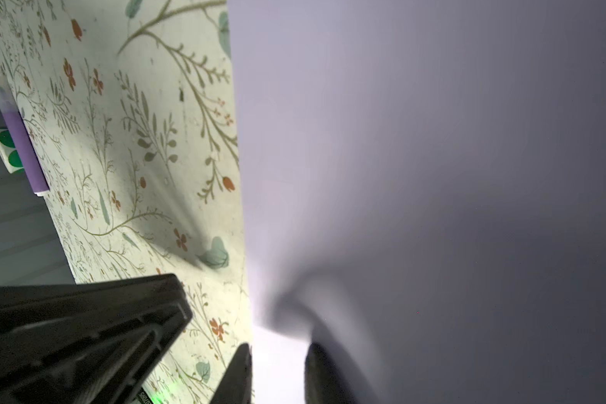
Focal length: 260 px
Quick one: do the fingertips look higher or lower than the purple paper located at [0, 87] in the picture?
lower
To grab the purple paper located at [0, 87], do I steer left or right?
left
